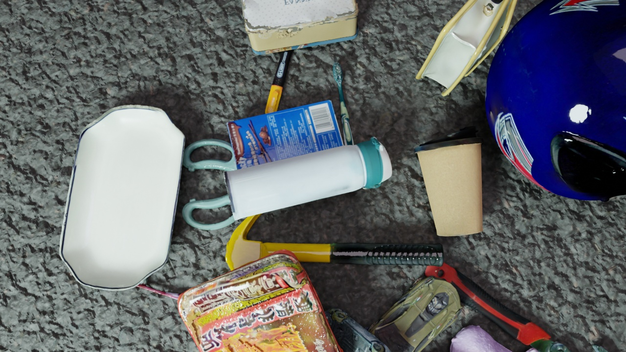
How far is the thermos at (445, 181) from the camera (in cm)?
61.8
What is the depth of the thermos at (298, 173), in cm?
61.2
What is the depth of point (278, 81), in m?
0.68
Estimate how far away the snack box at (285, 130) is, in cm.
65.4
